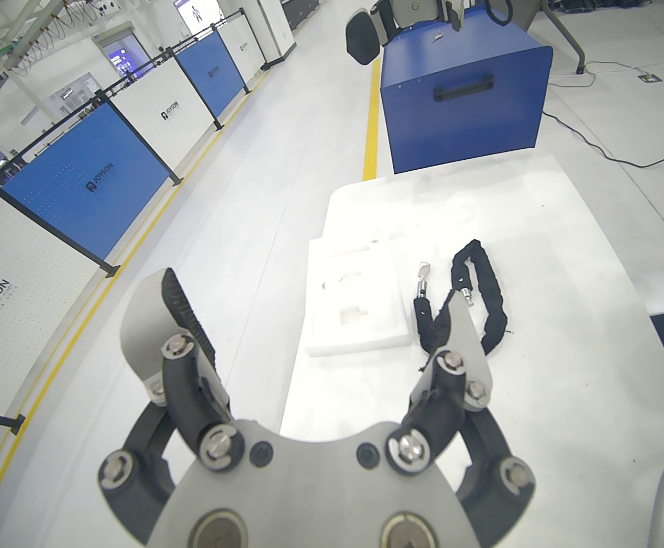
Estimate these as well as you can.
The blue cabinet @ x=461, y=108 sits 2.2 ft from the camera.
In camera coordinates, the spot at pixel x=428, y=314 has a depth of 1.6 ft.
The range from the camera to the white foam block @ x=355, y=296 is 1.7 ft.
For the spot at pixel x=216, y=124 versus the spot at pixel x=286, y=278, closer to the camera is the spot at pixel x=286, y=278.
